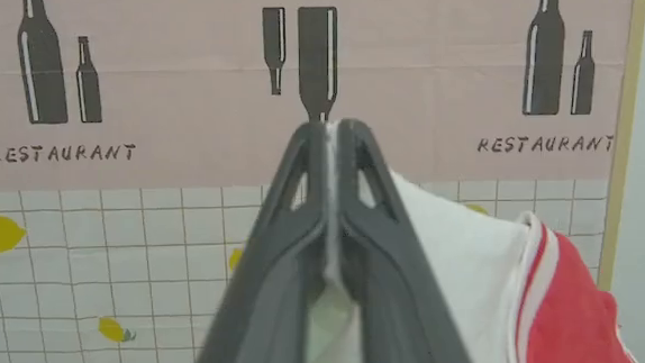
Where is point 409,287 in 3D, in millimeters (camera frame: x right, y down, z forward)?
(11, 13, 73)

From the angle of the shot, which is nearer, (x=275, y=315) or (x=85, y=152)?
(x=275, y=315)

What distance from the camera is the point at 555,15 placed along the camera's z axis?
62.6cm

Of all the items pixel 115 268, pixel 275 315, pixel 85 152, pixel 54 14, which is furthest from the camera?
pixel 115 268

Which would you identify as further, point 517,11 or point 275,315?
point 517,11

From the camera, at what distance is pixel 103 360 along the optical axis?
0.762m

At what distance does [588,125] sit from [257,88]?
40.9cm

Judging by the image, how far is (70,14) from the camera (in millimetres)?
587

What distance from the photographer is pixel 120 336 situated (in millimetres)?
750

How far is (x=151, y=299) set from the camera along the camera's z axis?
731 mm

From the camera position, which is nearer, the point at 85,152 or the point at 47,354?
the point at 85,152

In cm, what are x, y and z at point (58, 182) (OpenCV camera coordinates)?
(-32.0, 0.1, 66.3)

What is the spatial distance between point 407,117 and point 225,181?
23.5 cm

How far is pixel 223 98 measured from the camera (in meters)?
0.637

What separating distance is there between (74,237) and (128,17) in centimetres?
28.7

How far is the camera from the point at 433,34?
62.5cm

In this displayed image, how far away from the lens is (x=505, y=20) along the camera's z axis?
62.5 centimetres

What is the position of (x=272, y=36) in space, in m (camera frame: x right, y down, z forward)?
(-0.058, -0.168, 0.613)

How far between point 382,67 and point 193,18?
226mm

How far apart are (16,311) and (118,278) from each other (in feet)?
0.477

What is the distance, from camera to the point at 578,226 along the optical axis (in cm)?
72.4

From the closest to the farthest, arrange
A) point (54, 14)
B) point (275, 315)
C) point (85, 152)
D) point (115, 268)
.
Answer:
point (275, 315) < point (54, 14) < point (85, 152) < point (115, 268)

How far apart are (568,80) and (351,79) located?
0.868 feet
